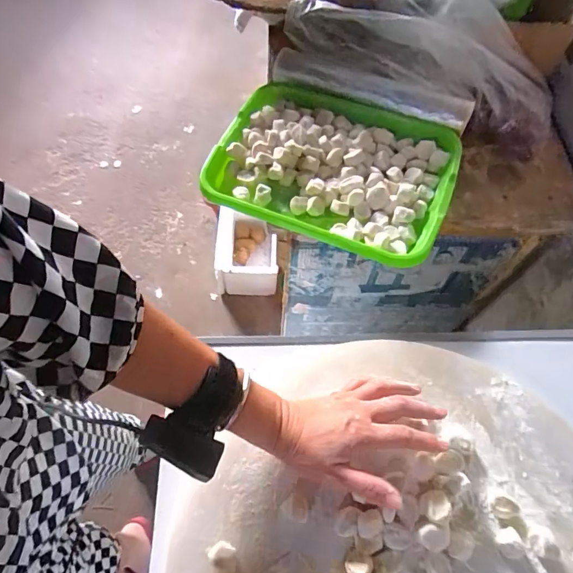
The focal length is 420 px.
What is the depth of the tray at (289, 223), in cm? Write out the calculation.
Opposite edges: (223, 134), (449, 208)
Actual size ~ 33.0 cm
Apparent size = sqrt((449 - 223)**2 + (208 - 134)**2) = 238 px
Distance from the camera = focal length * actual size / apparent size = 420 * 33.0 / 238 = 58.2 cm
